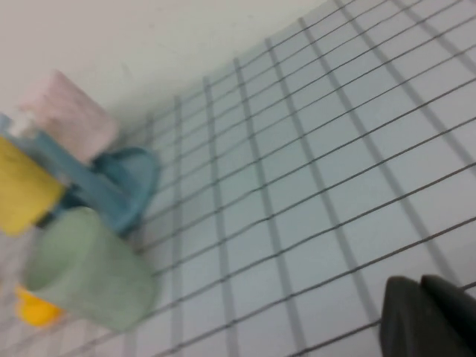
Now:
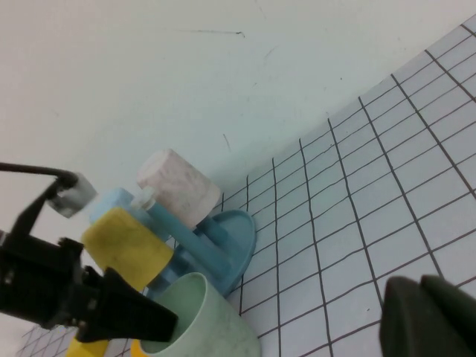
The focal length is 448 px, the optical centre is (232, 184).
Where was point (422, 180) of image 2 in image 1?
[323, 124]
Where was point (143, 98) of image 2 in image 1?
[30, 11]
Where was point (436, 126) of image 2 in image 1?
[341, 72]
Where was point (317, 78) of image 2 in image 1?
[229, 11]
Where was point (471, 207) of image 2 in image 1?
[366, 151]
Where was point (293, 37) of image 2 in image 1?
out of view
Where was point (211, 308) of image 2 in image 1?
[101, 246]
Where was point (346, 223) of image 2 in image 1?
[248, 164]
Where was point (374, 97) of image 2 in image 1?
[284, 38]
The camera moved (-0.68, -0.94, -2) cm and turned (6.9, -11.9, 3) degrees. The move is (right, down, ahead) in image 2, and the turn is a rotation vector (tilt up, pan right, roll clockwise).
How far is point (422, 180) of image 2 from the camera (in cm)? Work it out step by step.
Same point in image 1: (323, 124)
Lens distortion: small
With the camera's turn undone = (323, 124) rotated by (-6.9, 11.9, -3) degrees = (422, 169)
Parallax in y = 169 - 180 = -11 px
Pixels from centre = 169 - 184 = -15 px
Depth = (focal length * move down - pixels from centre * move ahead) / parallax = (448 * (-0.94) - (-15) * (-2)) / (-11) = (-421.12 - 30) / (-11) = -451.12 / (-11) = 41.0 cm
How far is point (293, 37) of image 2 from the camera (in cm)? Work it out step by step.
Same point in image 1: out of view, so can't triangulate
Depth by eye ≈ 55.5 cm
